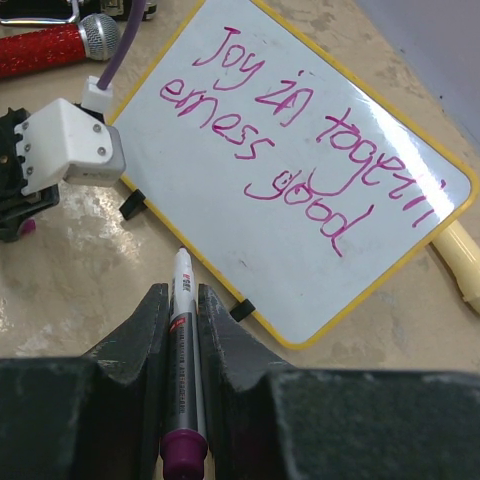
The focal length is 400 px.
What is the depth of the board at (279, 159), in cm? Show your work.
Real size: about 29.2 cm
Opposite edges: (169, 46), (389, 271)
Apparent size = sqrt((389 - 169)^2 + (271 - 46)^2) = 315 px
Depth = focal length * real size / apparent size = 400 * 29.2 / 315 = 37.1 cm
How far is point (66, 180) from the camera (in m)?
0.275
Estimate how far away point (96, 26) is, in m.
0.447
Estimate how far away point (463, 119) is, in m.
0.552
